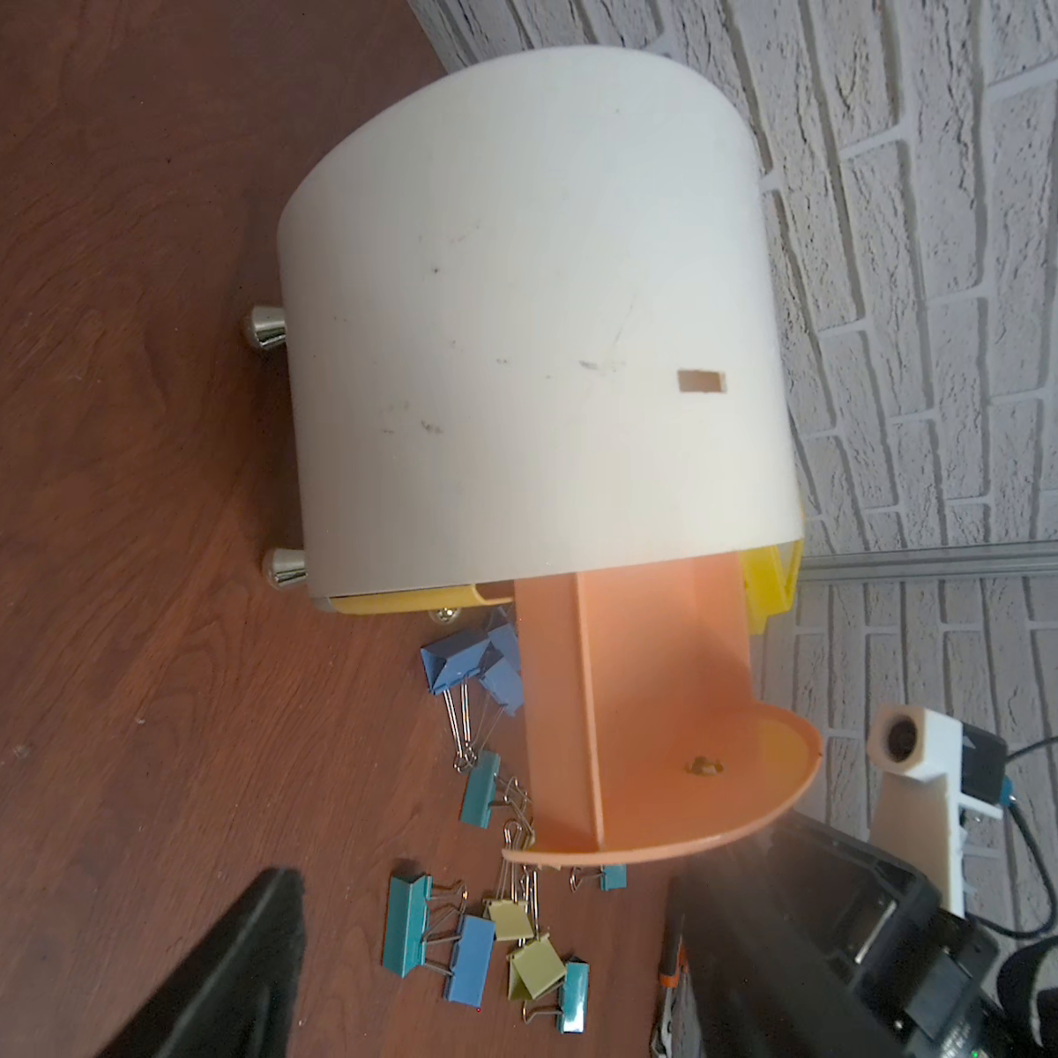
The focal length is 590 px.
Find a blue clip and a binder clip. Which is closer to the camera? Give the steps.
Blue clip: pixel (450, 655), depth ≈ 42.5 cm
Binder clip: pixel (574, 994), depth ≈ 52.5 cm
Comparison: 42.5 < 52.5
Closer: blue clip
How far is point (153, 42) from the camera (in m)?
0.30
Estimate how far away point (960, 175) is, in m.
0.48
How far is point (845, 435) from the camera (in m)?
0.74
